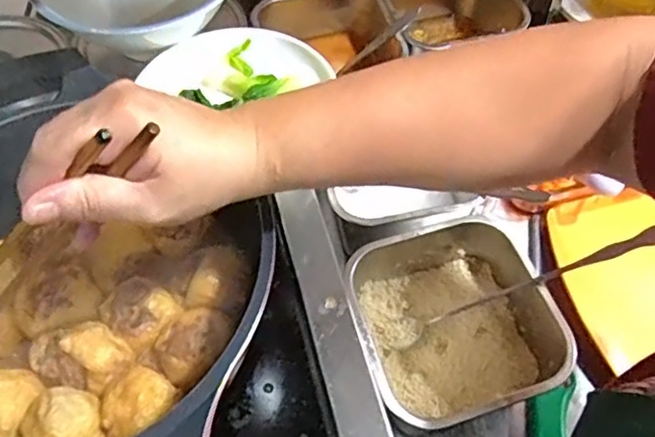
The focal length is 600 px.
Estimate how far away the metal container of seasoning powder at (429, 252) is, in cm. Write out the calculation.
Edges: (370, 374), (558, 307)
True span: about 17.0 cm
Span in the image = sqrt((558 - 370)^2 + (374 - 307)^2) = 200 px
Depth = focal length * true span / span in the image = 600 * 17.0 / 200 = 51.0 cm
